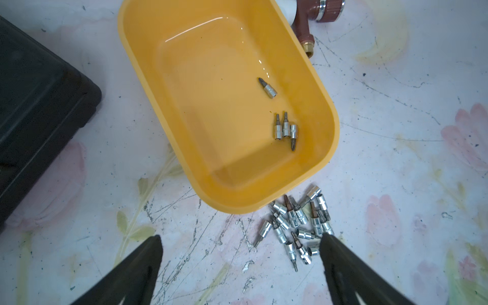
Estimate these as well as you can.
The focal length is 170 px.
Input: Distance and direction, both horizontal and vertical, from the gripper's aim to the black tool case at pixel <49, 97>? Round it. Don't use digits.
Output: eighteen centimetres to the left, then six centimetres up
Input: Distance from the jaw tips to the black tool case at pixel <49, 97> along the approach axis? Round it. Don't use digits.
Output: ten centimetres
